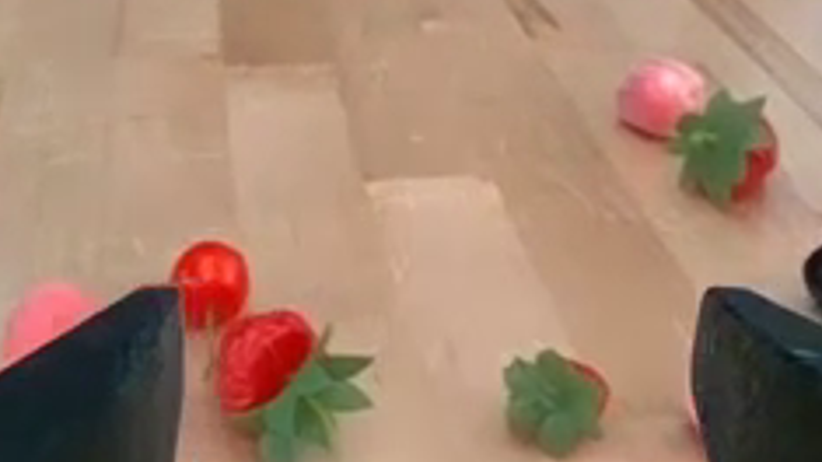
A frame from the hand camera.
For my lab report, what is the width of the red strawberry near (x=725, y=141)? My estimate is 3.2 cm.
